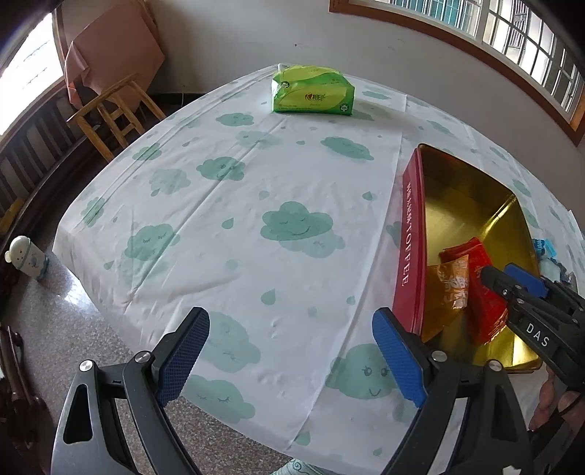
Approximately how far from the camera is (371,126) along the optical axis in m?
0.31

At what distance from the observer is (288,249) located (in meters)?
0.20

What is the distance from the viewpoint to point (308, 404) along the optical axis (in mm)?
135

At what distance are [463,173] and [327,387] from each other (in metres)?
0.29

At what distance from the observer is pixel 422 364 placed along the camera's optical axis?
0.209ft

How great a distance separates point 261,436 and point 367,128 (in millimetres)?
406

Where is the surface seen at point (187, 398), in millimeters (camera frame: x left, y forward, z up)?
(80, 132, -116)

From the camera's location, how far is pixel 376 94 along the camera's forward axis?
0.40 metres

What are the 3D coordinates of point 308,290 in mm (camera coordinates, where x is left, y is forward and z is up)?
(-14, 180, -34)

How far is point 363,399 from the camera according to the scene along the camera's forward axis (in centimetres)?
13.5

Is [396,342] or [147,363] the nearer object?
[147,363]

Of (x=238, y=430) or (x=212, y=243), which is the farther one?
(x=212, y=243)

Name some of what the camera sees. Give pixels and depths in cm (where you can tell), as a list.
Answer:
- wooden chair (113, 113)
- green tissue pack (313, 91): 29.4 cm
- small white bottle (27, 258)

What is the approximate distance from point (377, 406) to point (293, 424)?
2.52 inches

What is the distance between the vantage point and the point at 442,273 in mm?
157

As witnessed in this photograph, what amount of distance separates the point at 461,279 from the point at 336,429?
15.2 centimetres

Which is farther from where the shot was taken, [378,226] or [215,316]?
[378,226]

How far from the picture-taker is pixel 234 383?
0.14 metres
